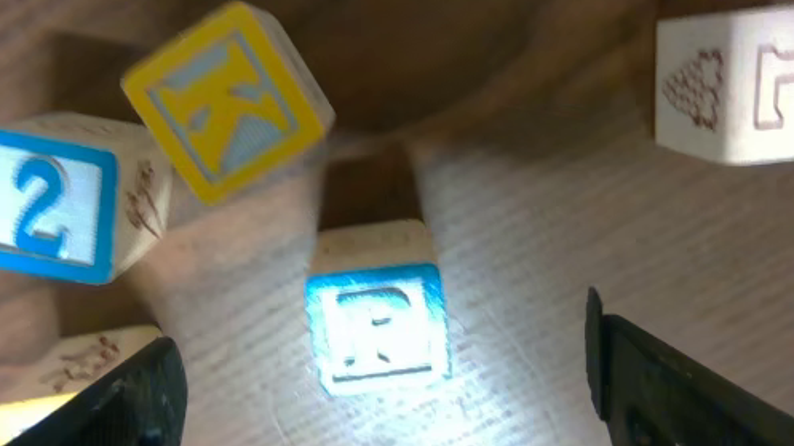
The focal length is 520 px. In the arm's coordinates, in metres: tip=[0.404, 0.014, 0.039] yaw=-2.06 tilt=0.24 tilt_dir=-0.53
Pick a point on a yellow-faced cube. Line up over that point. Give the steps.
Yellow-faced cube: at (83, 355)
Where the gripper would land: (374, 329)
Offset right in the image ≈ -0.076 m
Offset up in the image ≈ -0.018 m
Image right, in the arm's axes = (cos(yaw), sin(yaw)) = (cos(-2.06), sin(-2.06)) = (-0.470, -0.883)
Image up, in the arm's axes = (-sin(yaw), cos(yaw)) = (0.883, -0.470)
Move = offset right · image right + offset up · image up = -0.076 · (-0.470, -0.883) + (-0.018) · (0.883, -0.470) = (0.020, 0.076) m
New position = tip + move = (0.404, 0.014) + (0.020, 0.076) = (0.424, 0.090) m
Length of the move = √(0.020² + 0.076²) = 0.079 m
Lined up before moving (within 0.02 m)? 0.079 ≥ 0.02, so no
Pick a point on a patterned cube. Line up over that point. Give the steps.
Patterned cube: at (374, 293)
Where the gripper would land: (374, 329)
Offset right in the image ≈ 0.000 m
Offset up in the image ≈ 0.008 m
Image right, in the arm's axes = (cos(yaw), sin(yaw)) = (cos(-2.06), sin(-2.06)) = (-0.470, -0.883)
Image up, in the arm's axes = (-sin(yaw), cos(yaw)) = (0.883, -0.470)
Move = offset right · image right + offset up · image up = 0.000 · (-0.470, -0.883) + 0.008 · (0.883, -0.470) = (0.007, -0.004) m
New position = tip + move = (0.404, 0.014) + (0.007, -0.004) = (0.411, 0.010) m
Length of the move = √(0.007² + (-0.004)²) = 0.008 m
Lined up before moving (within 0.02 m)? 0.008 < 0.02, so yes
